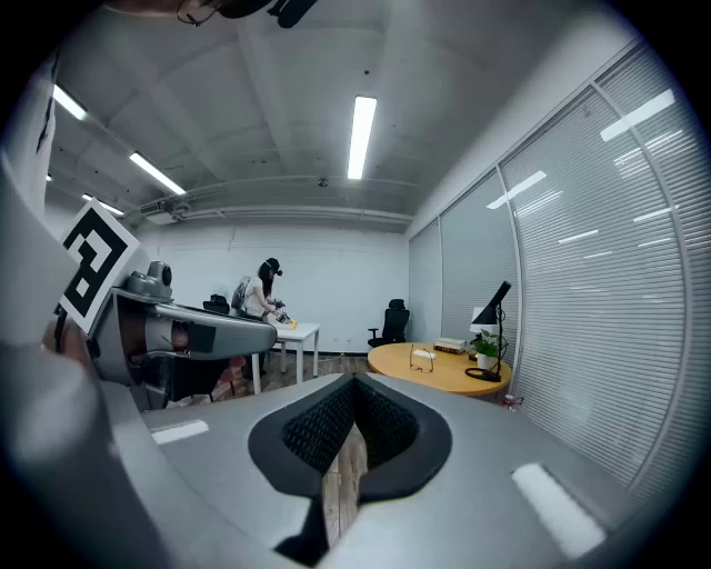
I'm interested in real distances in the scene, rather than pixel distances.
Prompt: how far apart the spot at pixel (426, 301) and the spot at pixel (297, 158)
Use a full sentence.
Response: The 3D distance between the spot at pixel (426, 301) and the spot at pixel (297, 158) comes to 3.46 m.

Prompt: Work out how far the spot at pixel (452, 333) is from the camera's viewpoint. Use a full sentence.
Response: The z-distance from the camera to the spot at pixel (452, 333) is 1.79 m.

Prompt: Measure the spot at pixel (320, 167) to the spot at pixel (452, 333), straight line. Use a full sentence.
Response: The distance from the spot at pixel (320, 167) to the spot at pixel (452, 333) is 3.62 m.

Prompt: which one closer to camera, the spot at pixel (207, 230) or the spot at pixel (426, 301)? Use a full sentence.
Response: Comparing how far the spot at pixel (207, 230) and the spot at pixel (426, 301) are from the camera, the nearer is the spot at pixel (426, 301).

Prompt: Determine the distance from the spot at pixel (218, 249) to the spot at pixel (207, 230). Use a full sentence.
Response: The segment joining the spot at pixel (218, 249) and the spot at pixel (207, 230) has a length of 0.70 m.

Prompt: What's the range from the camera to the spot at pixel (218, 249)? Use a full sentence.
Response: In this image, the depth of the spot at pixel (218, 249) is roughly 3.14 m.

